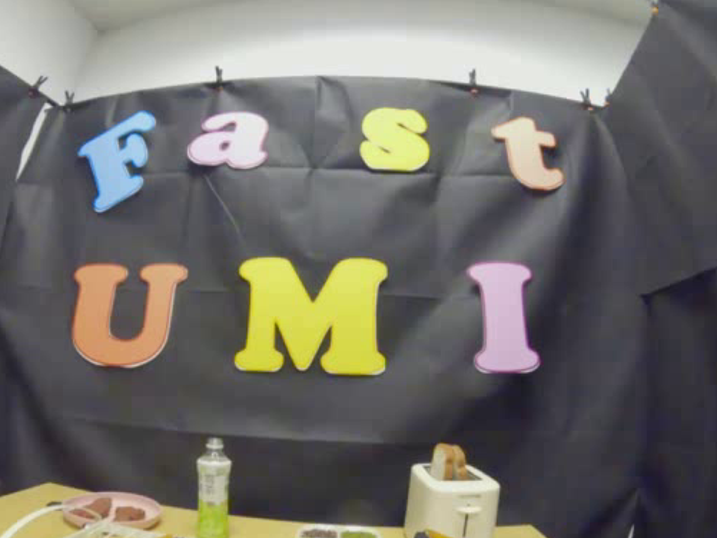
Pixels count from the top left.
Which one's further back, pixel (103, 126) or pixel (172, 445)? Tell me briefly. That would be pixel (103, 126).
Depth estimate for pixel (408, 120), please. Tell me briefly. The depth is 122 centimetres.
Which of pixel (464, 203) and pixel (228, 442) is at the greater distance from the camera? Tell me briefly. Pixel (464, 203) is more distant.
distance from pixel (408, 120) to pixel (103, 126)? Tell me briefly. They're about 90 centimetres apart.
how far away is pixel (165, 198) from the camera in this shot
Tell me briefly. It's about 113 centimetres away.
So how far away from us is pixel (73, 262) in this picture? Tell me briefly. Roughly 107 centimetres from the viewpoint.
